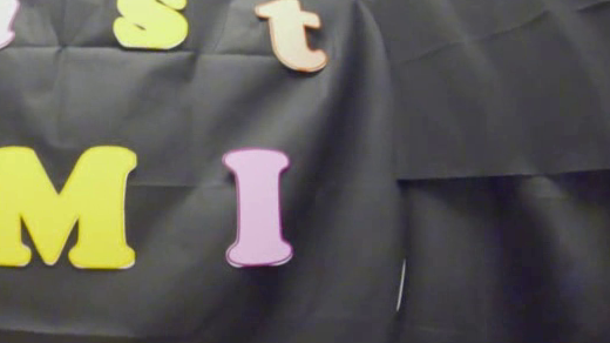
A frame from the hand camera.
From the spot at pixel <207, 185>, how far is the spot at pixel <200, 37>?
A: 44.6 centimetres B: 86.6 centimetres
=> A
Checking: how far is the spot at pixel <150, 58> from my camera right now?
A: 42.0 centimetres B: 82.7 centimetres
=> B
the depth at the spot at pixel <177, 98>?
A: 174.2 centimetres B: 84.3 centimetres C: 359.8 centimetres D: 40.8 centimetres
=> B
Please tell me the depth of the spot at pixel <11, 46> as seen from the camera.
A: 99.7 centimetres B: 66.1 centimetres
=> B
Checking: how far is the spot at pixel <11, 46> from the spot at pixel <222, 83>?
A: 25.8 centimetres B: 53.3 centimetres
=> B
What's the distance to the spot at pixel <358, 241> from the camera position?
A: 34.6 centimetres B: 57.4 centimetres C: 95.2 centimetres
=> C
